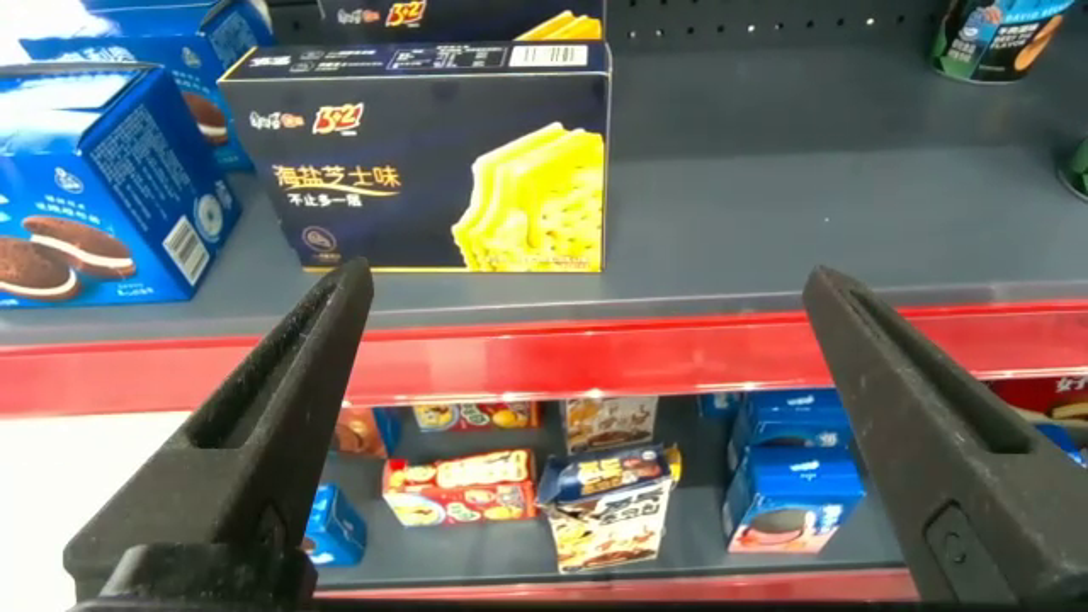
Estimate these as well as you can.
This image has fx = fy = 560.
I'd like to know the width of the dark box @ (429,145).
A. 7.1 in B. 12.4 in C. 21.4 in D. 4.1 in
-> D. 4.1 in
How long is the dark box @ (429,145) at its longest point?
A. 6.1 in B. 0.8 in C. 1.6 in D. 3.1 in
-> A. 6.1 in
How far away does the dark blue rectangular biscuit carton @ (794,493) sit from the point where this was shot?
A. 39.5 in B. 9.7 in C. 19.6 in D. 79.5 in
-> C. 19.6 in
